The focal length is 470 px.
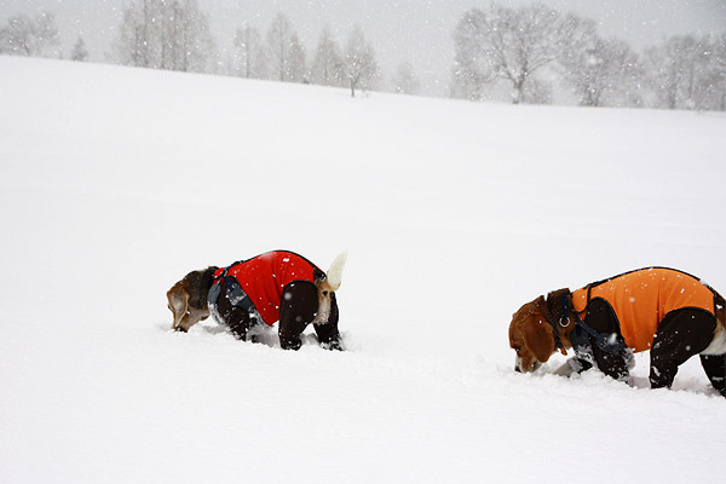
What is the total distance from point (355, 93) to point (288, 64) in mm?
27278

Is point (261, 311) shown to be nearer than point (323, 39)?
Yes

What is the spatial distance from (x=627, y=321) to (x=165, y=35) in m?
56.6

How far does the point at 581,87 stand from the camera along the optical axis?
51.9 m

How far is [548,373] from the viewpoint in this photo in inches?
157

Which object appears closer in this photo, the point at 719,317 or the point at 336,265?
the point at 719,317

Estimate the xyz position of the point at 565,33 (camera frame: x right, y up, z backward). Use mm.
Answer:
(19473, 20054, -45312)

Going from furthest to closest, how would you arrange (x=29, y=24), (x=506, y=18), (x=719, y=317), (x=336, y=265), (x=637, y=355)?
(x=29, y=24) → (x=506, y=18) → (x=637, y=355) → (x=336, y=265) → (x=719, y=317)

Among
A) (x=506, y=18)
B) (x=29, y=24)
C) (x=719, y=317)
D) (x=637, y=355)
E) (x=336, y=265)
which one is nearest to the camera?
(x=719, y=317)

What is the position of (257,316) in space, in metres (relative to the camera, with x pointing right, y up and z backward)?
(-1.04, -0.73, -4.61)

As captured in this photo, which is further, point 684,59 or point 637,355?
point 684,59

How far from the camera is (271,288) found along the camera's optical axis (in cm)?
454

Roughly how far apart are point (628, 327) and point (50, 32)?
224 ft

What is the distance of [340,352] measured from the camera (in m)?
3.93

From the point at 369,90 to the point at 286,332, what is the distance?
136 ft

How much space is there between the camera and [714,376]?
3.68 metres

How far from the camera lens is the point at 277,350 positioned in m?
3.90

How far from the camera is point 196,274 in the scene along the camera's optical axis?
16.0 ft

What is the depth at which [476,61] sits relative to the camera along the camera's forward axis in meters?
47.6

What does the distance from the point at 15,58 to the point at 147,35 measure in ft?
73.8

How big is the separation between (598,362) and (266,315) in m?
2.96

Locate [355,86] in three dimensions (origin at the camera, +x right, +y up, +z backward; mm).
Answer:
(-646, 12765, -38719)

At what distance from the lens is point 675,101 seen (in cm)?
5581
